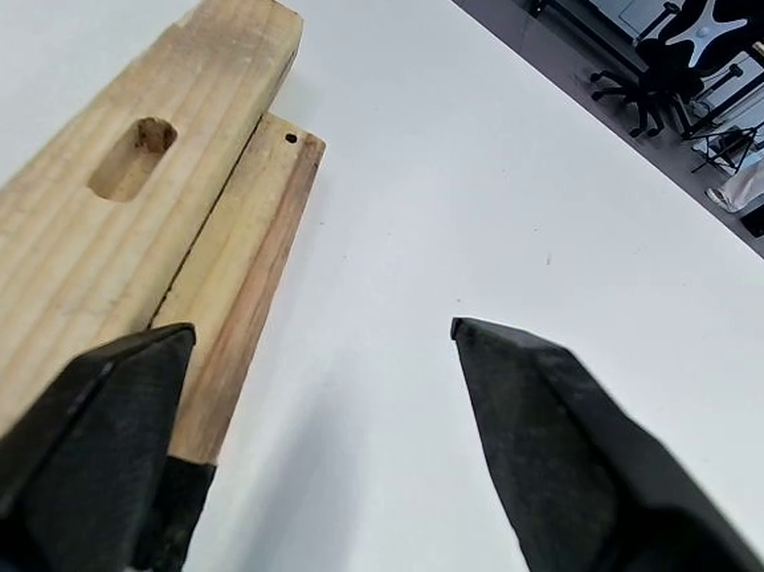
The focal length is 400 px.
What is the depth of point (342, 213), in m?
0.17
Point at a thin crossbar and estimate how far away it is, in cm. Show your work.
Position in the image: (242, 269)
Edges: (181, 271), (270, 302)
Span in pixels = √((270 - 181)² + (302 - 271)²) = 94 px
Real span ≈ 2.7 cm
Depth = focal length · real span / span in pixels = 400 · 2.7 / 94 = 11.5 cm
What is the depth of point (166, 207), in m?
0.12
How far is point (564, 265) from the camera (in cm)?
21.5
